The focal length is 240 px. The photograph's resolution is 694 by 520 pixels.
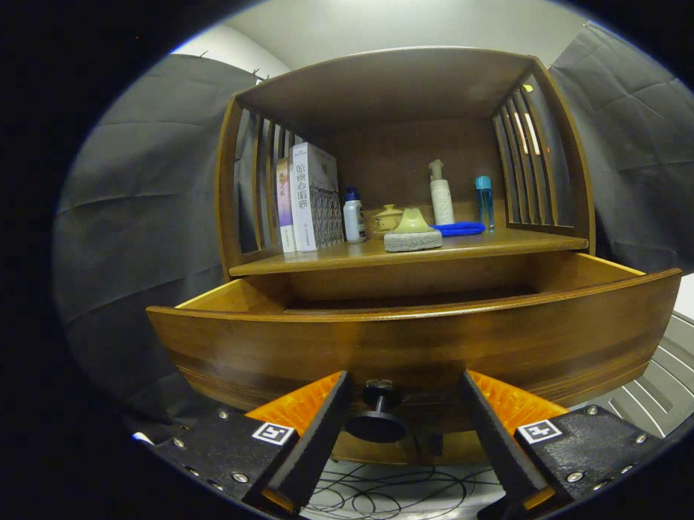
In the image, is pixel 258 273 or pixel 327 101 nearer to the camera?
pixel 258 273

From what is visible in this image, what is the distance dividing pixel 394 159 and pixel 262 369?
24.14 inches

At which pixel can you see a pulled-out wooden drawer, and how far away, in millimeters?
[414, 344], 127 millimeters

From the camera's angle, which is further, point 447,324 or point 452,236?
point 452,236

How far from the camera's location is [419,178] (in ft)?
1.903

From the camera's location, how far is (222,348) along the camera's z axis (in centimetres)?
17.0

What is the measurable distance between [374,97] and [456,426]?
0.629m

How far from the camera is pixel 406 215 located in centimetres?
30.4

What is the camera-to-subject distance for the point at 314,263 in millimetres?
324

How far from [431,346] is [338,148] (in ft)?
2.165

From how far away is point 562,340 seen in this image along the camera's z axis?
102mm

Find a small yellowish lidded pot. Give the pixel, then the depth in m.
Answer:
(388, 216), 0.493 m

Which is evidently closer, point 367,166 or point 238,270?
point 238,270

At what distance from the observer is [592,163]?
0.565 m

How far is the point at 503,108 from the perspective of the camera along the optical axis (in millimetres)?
377

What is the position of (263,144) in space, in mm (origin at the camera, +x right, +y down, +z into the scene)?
(-201, -288, 464)

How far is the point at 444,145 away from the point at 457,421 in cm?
66.3

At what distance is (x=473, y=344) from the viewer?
4.66 inches

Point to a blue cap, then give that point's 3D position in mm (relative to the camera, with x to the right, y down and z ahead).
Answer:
(352,195), at (6, -159, 511)

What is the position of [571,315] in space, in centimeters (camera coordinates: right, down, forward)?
(13.4, 3.9, 9.9)
